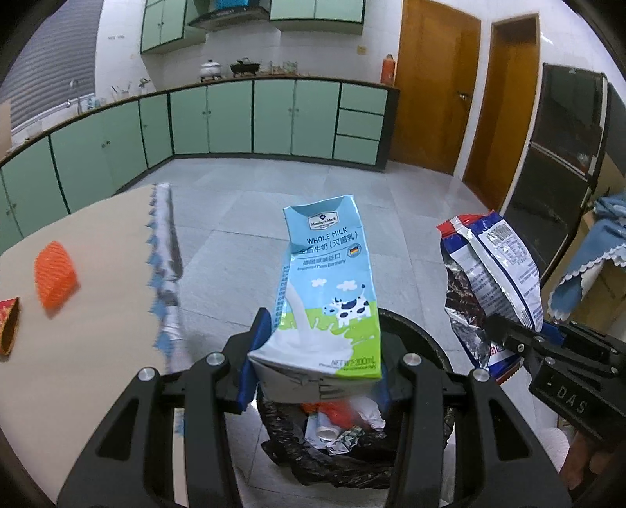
<question>Locate the black-lined trash bin and estimate the distance from the camera (cm).</question>
<answer>(x=418, y=336), 42.1 cm</answer>
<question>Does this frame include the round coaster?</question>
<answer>Nope.</answer>
<question>which of point (x=328, y=304) and point (x=475, y=318) does the camera see from farther away</question>
<answer>Point (x=475, y=318).</answer>
<question>closest to cam between point (x=505, y=296) and point (x=193, y=375)?</question>
<answer>Point (x=193, y=375).</answer>
